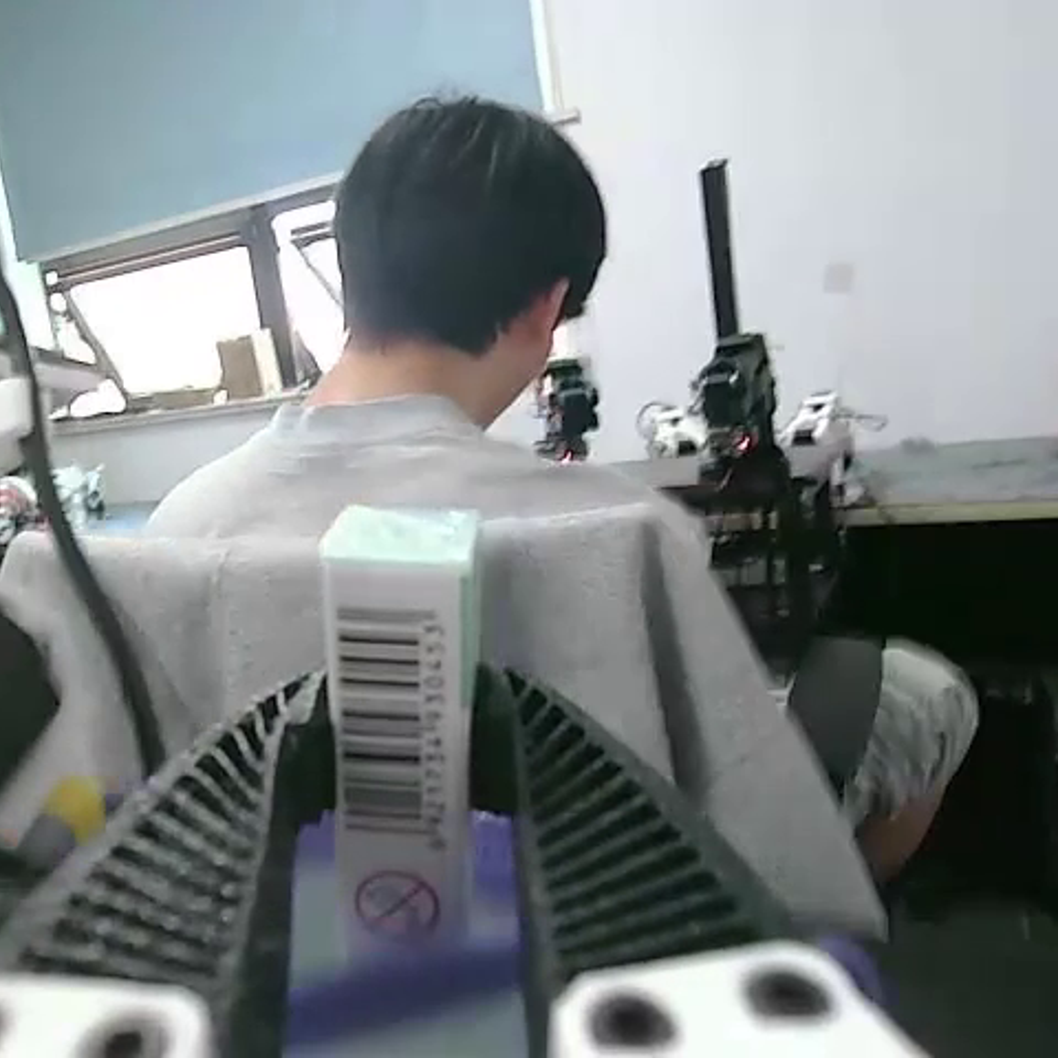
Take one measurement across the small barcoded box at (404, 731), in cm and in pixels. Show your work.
True size ≈ 1.7 cm
Endpoints: (333, 731), (470, 731)
Size in the image = 470 - 333 = 137 px
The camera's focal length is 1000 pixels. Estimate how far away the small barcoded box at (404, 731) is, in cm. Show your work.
Distance = focal length · true size / size in the image = 1000 · 1.7 / 137 = 12.4 cm
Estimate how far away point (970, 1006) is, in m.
0.352
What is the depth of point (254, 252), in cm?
193.8
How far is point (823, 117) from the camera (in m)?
1.383
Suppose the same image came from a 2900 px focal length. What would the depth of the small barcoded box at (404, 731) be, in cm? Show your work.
Distance = focal length · true size / size in the image = 2900 · 1.7 / 137 = 36.0 cm
